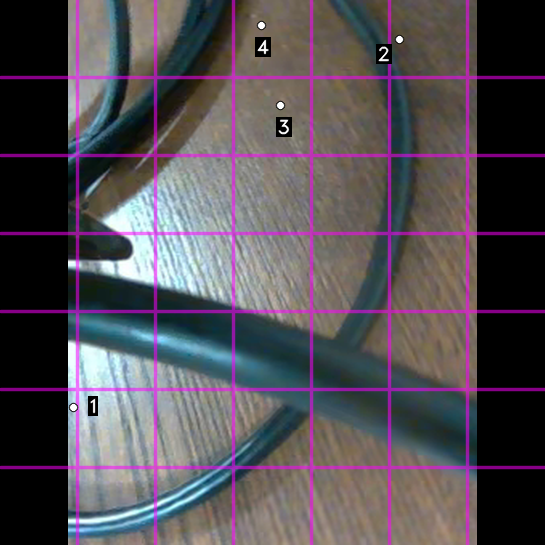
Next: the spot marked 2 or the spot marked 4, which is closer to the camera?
the spot marked 2
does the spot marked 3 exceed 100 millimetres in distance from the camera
yes
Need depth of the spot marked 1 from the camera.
130 millimetres
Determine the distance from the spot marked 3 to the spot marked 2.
35 millimetres
